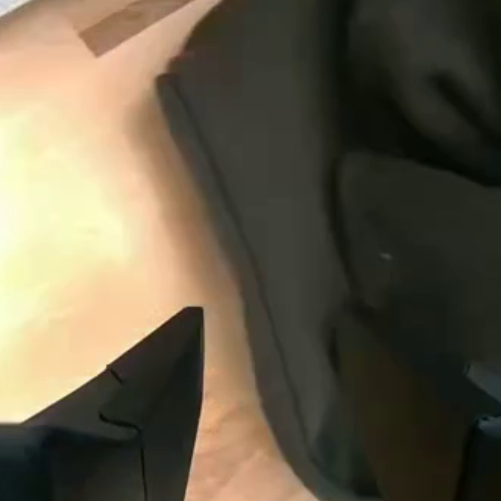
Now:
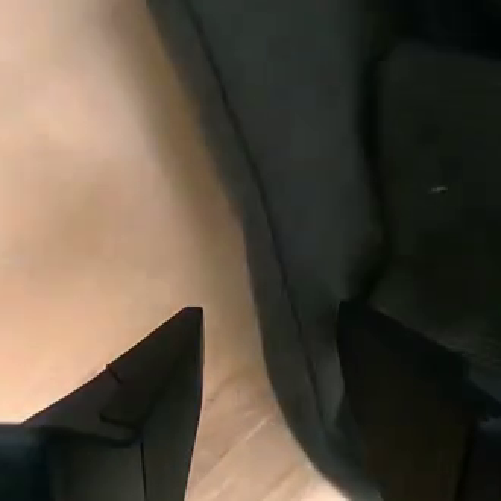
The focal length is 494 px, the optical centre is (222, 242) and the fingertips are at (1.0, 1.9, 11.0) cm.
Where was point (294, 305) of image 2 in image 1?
[282, 350]
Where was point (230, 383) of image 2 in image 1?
[230, 417]
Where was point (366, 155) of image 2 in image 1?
[337, 227]
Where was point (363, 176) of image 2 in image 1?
[335, 244]
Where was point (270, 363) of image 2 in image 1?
[264, 397]
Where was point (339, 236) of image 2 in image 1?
[317, 292]
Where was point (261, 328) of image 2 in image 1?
[255, 371]
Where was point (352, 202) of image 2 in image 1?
[328, 265]
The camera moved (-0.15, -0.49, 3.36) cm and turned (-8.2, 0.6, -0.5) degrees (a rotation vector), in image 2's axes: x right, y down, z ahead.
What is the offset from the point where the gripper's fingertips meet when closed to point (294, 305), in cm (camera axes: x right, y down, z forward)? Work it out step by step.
Same point in image 1: (282, 350)
Lens distortion: small
With the camera's turn undone = (282, 350) rotated by (8.2, -0.6, 0.5) degrees = (275, 278)
Shift in y = 278 - 305 = -27 px
Pixels from centre = 278 - 242 = 36 px
Depth = (focal length × move down - pixels from centre × move ahead) / shift = (494 × (-0.49) - 36 × 3.36) / (-27) = (-242.06 - 120.96) / (-27) = -363.02 / (-27) = 13.4 cm
Right of the camera = (x - centre x) × depth / focal length = (294 - 222) × 13.4 / 494 = 2.0 cm
Down from the camera = (y - centre y) × depth / focal length = (305 - 242) × 13.4 / 494 = 1.7 cm
Offset = (right, down, depth) - fingertips = (2.0, 1.7, 13.4) - (1.0, 1.9, 11.0) = (1.0, -0.2, 2.4) cm
Between the fingers? no
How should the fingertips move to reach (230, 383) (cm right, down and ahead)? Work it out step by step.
Same point in image 1: (230, 417)
Lens distortion: small
With the camera's turn undone = (230, 417) rotated by (8.2, -0.6, 0.5) degrees = (223, 341)
Shift in y = 341 - 383 = -42 px
Pixels from centre = 341 - 242 = 99 px
Depth = (focal length × move down - pixels from centre × move ahead) / shift = (494 × (-0.49) - 99 × 3.36) / (-42) = (-242.06 - 332.64) / (-42) = -574.7 / (-42) = 13.7 cm
Right of the camera = (x - centre x) × depth / focal length = (230 - 222) × 13.7 / 494 = 0.2 cm
Down from the camera = (y - centre y) × depth / focal length = (383 - 242) × 13.7 / 494 = 3.9 cm
Offset = (right, down, depth) - fingertips = (0.2, 3.9, 13.7) - (1.0, 1.9, 11.0) = (-0.8, 2.0, 2.7) cm
Between the fingers? no
